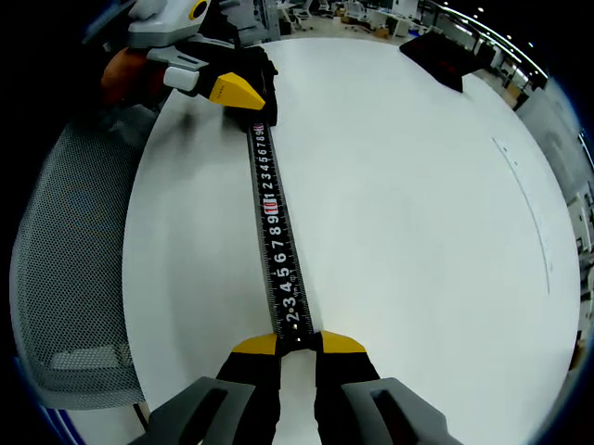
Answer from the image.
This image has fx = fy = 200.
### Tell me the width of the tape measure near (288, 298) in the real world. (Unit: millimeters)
Maybe 22 millimeters.

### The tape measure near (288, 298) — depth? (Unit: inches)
The camera is 4.4 inches from the tape measure near (288, 298).

